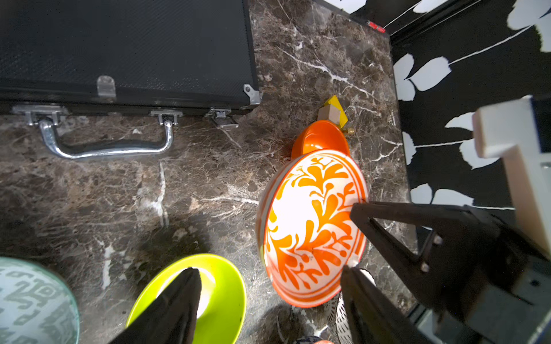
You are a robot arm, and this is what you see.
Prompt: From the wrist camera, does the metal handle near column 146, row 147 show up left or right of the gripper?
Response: Left.

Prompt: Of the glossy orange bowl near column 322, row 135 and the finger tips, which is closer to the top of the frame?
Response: The glossy orange bowl near column 322, row 135 is nearer the top of the frame than the finger tips.

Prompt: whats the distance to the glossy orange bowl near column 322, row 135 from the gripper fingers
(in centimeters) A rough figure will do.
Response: Close to 27 centimeters.

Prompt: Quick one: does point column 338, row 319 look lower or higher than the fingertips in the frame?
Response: Point column 338, row 319 is lower in the frame.

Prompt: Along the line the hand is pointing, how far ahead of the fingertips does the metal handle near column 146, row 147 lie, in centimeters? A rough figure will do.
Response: Something like 14 centimeters.

